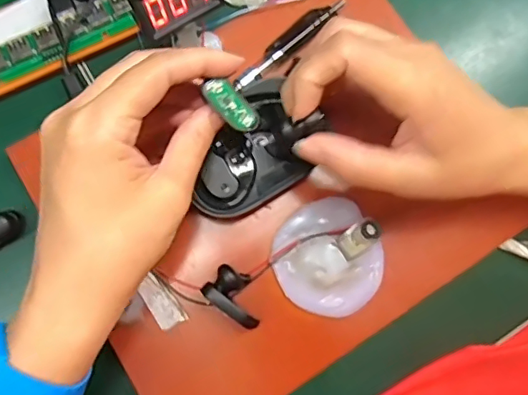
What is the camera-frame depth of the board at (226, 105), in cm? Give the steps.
Edges: (207, 80), (253, 130)
Actual size across the view ≈ 3.3 cm
Size in the image = √((253 - 207)² + (130 - 80)²) = 68 px
Focal length ≈ 530 px
Distance = focal length × actual size / size in the image = 530 × 3.3 / 68 = 25.7 cm
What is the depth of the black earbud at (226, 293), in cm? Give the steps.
Edges: (204, 285), (259, 323)
Actual size across the view ≈ 3.8 cm
Size in the image = √((259 - 204)² + (323 - 285)²) = 67 px
Distance = focal length × actual size / size in the image = 530 × 3.8 / 67 = 30.1 cm
